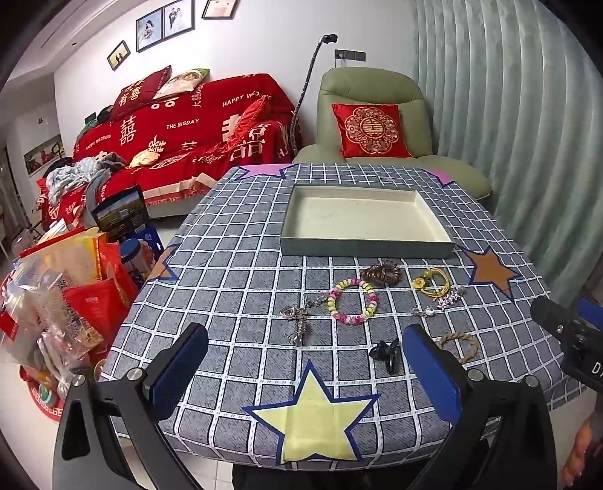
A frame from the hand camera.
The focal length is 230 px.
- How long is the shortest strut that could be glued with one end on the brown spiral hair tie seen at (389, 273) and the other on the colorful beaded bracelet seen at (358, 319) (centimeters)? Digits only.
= 1.1
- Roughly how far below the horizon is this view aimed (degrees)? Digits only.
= 37
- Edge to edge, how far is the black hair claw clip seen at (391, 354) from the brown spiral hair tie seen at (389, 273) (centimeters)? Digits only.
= 9.3
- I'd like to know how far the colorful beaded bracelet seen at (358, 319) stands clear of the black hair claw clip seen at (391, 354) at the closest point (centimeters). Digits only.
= 4.0
